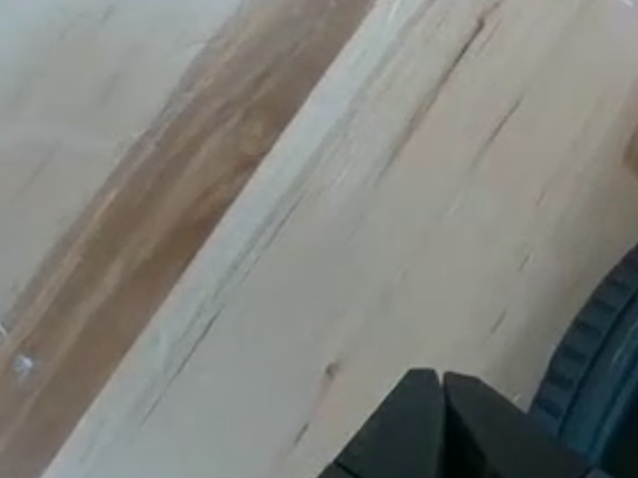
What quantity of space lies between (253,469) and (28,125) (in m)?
0.061

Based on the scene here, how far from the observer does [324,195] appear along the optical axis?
117 millimetres

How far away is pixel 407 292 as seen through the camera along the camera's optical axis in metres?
0.126

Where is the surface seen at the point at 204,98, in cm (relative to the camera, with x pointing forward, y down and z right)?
(10.8, -2.0, -1.6)

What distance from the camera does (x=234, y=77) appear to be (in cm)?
10.9

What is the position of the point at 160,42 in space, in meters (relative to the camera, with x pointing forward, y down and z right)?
(0.105, -0.026, -0.021)

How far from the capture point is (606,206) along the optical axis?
13.9 centimetres

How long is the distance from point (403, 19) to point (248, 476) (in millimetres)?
76

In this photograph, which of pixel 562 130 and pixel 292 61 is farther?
pixel 562 130

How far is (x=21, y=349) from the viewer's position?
10.4 centimetres

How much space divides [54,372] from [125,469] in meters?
0.019

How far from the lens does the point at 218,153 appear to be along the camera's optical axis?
110mm

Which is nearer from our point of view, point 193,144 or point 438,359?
point 193,144

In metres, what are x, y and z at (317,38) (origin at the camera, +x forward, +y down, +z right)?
(0.113, -0.030, 0.000)

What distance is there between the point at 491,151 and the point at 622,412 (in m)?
0.049

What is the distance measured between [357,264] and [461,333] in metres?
0.025

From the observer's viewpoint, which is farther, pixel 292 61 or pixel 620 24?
pixel 620 24

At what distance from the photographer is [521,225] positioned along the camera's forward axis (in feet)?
0.435

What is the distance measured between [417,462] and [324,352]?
49mm

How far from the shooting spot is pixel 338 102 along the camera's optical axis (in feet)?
0.379

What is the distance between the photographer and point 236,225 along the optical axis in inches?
4.44
